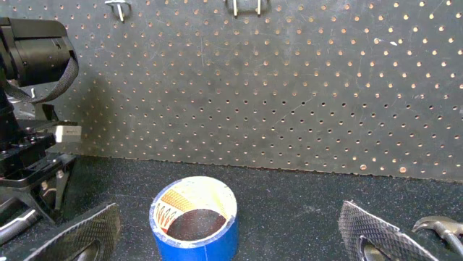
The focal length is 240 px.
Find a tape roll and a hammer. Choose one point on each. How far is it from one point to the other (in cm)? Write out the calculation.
Tape roll: pixel (193, 220), depth ~ 28.2 cm
Hammer: pixel (447, 228), depth ~ 23.8 cm
Difference in the image plane ~ 26.3 cm
Depth difference = 28.2 - 23.8 = 4.4 cm
Straight-line distance = sqrt(difference in the image plane**2 + depth difference**2) = sqrt(26.3**2 + 4.4**2) = 26.7 cm
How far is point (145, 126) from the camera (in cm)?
36.9
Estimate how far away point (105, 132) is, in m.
0.39
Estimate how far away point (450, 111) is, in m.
0.28
